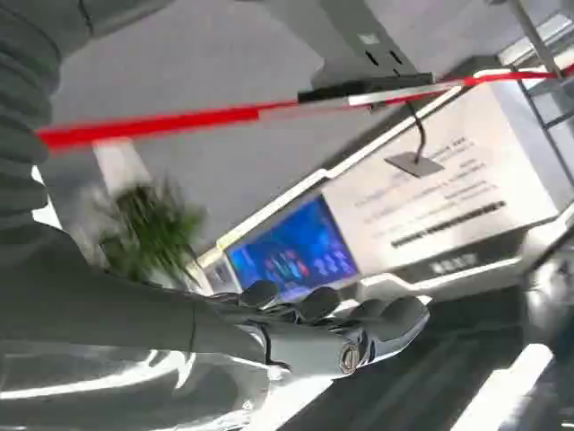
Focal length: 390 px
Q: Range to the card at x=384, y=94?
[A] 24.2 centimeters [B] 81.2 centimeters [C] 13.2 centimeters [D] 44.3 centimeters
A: [B] 81.2 centimeters
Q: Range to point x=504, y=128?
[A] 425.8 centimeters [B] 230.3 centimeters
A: [A] 425.8 centimeters
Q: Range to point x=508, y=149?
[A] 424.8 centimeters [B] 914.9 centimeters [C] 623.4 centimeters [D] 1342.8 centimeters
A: [A] 424.8 centimeters
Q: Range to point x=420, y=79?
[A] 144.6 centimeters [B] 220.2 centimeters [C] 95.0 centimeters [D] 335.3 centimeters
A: [C] 95.0 centimeters
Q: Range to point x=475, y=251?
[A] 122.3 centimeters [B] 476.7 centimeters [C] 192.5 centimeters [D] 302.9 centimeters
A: [B] 476.7 centimeters
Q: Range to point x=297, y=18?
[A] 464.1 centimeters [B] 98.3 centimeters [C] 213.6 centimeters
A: [B] 98.3 centimeters
